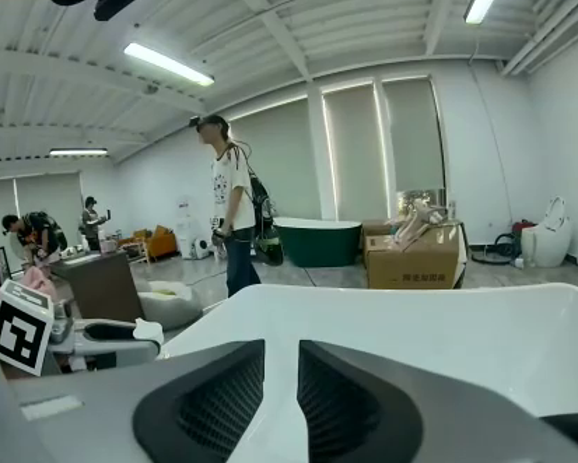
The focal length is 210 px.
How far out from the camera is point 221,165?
132.6cm

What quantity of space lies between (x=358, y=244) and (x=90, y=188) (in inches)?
229.48

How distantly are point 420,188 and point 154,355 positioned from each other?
3272 millimetres

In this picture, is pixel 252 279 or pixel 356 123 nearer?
pixel 252 279

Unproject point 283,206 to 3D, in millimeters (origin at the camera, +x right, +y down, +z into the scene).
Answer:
(-91, -412, 3419)

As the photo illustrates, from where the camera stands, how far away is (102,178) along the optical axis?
4368 millimetres

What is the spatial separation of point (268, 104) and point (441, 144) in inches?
104.51

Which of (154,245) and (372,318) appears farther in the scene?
(154,245)

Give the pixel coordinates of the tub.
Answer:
[497, 336]

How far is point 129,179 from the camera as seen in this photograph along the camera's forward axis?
179.63 inches

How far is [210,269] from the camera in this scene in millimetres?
3134

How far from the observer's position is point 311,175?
3168mm

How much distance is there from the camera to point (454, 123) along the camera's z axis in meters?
2.252

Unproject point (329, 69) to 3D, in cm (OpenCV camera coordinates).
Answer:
(56.1, -218.5, 243.8)

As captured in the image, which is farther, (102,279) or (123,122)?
(123,122)

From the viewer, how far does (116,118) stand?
2782 millimetres

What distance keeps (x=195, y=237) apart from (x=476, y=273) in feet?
14.247

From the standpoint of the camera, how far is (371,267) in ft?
5.491
